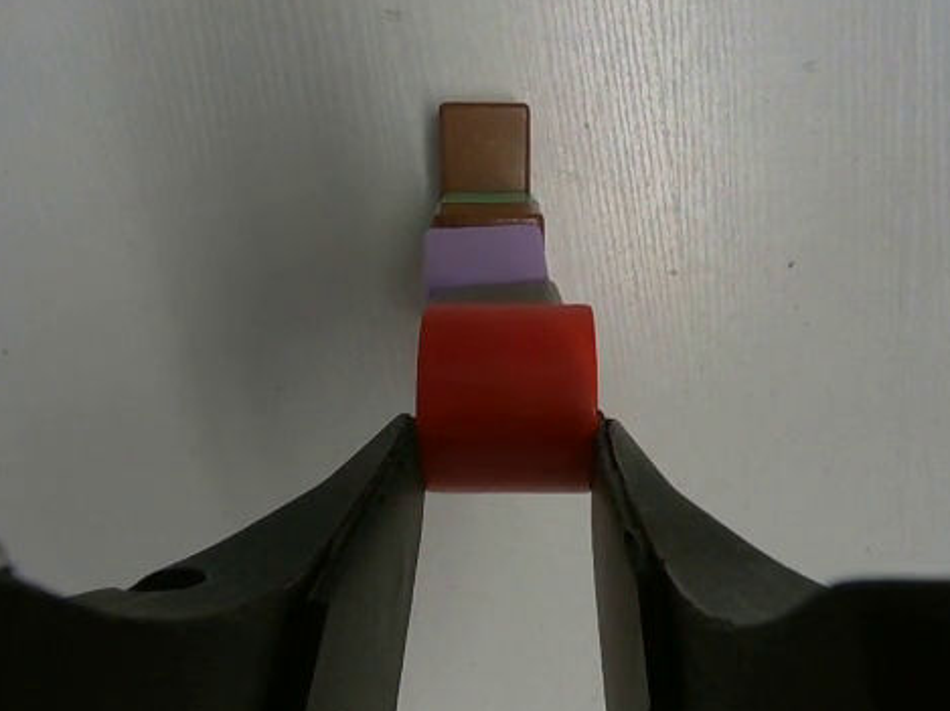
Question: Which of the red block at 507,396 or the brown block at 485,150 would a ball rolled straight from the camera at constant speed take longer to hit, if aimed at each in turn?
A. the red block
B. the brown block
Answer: B. the brown block

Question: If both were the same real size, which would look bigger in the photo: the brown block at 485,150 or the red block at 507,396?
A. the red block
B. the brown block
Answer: A. the red block

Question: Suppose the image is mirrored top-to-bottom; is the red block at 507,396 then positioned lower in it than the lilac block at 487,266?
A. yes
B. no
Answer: B. no

